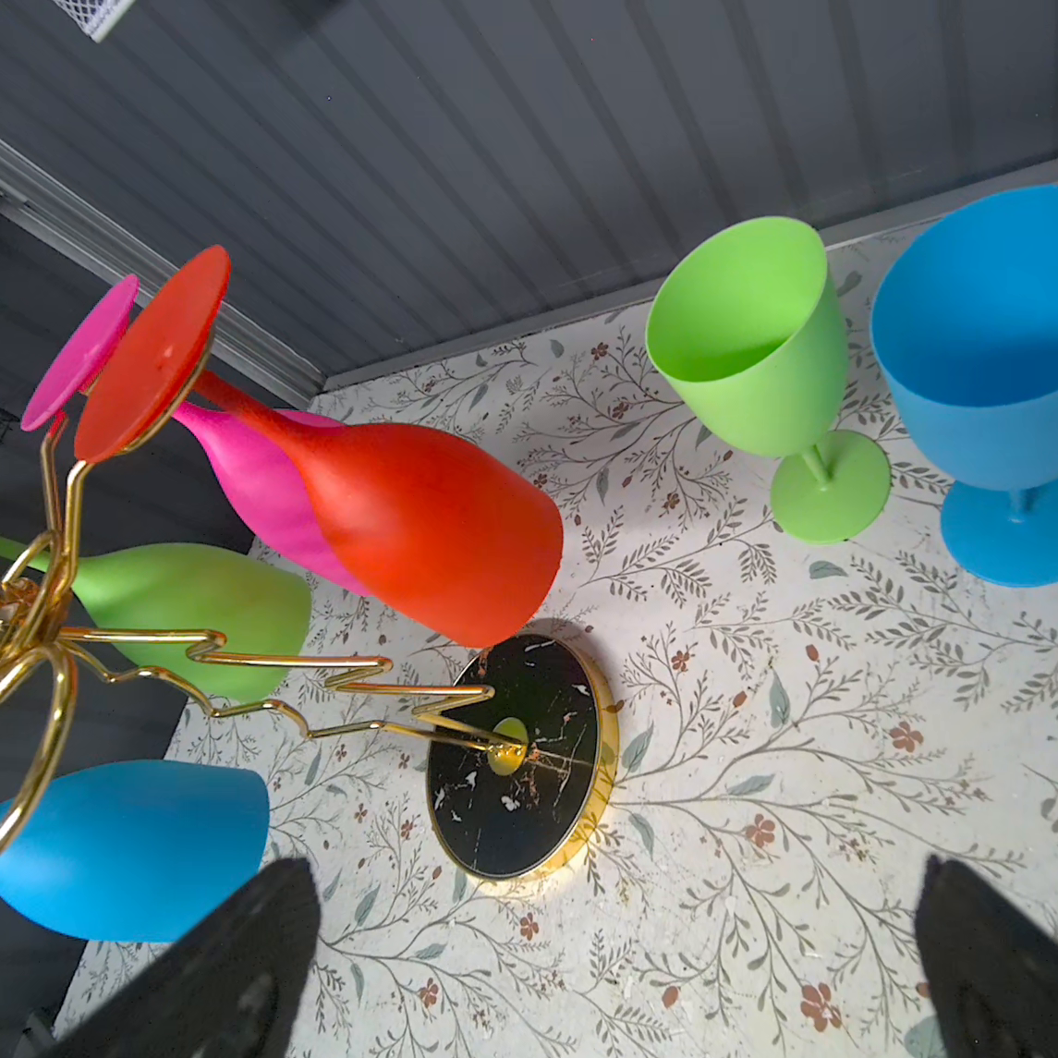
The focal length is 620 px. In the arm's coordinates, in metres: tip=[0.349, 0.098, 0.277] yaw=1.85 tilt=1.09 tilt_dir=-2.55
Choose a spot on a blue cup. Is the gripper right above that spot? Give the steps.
Blue cup: at (1016, 302)
Going straight down, the gripper lands at: (897, 918)
Offset right in the image ≈ 0.109 m
Offset up in the image ≈ 0.195 m
Image right, in the arm's axes = (cos(yaw), sin(yaw)) = (cos(1.85), sin(1.85)) = (-0.276, 0.961)
Image up, in the arm's axes = (-sin(yaw), cos(yaw)) = (-0.961, -0.276)
Move = offset right × image right + offset up × image up = 0.109 × (-0.276, 0.961) + 0.195 × (-0.961, -0.276) = (-0.217, 0.051) m
Goal = tip + move = (0.349, 0.098) + (-0.217, 0.051) = (0.132, 0.149) m
Distance to move = √((-0.217)² + 0.051²) = 0.223 m
Lined up (within 0.02 m)? 0.223 ≥ 0.02, so no
